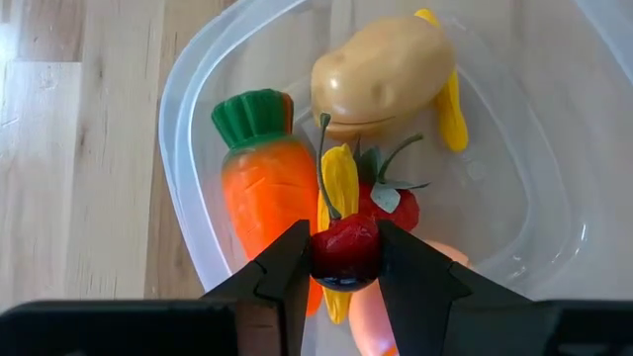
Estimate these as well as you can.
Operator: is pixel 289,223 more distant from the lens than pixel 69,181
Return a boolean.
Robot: False
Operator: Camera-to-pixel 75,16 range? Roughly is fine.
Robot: 7 inches
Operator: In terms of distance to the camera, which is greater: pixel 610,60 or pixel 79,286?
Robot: Pixel 79,286
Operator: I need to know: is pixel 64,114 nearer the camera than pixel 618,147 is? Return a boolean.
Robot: False
